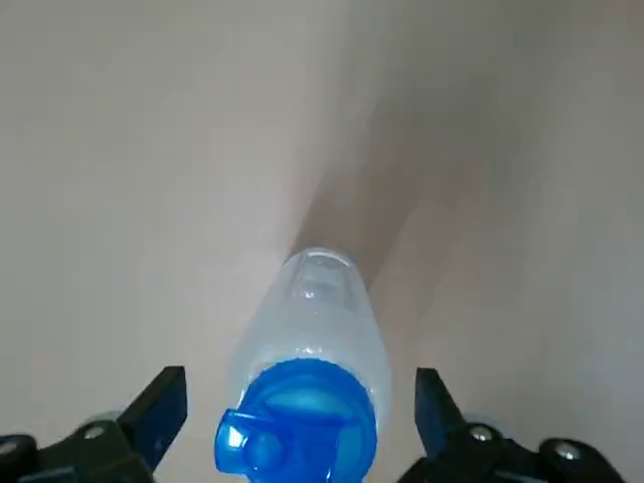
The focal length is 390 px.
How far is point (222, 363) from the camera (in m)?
0.411
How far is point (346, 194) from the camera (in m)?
0.386
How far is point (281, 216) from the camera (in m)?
0.389
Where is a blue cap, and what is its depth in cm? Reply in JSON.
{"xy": [303, 423], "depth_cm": 15.6}
